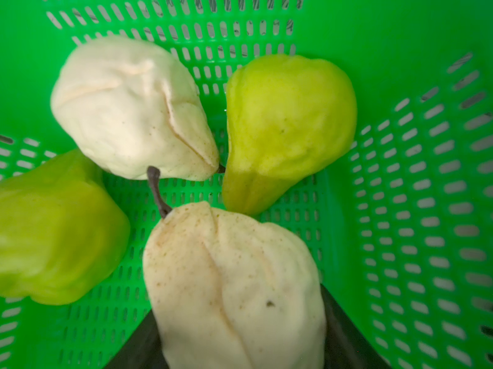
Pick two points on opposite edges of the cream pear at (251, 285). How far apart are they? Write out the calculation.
Physical size ≈ 5.8 cm
Edges: (145, 285), (319, 285)
Size in pixels = 319 − 145 = 174 px
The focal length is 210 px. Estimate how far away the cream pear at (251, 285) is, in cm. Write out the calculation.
Depth = focal length × physical size / size in pixels = 210 × 5.8 / 174 = 7.0 cm
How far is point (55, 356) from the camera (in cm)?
12.7
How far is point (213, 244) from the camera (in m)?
0.070
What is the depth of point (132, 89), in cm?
8.8
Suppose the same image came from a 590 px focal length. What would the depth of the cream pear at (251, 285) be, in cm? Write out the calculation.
Depth = focal length × physical size / size in pixels = 590 × 5.8 / 174 = 19.7 cm
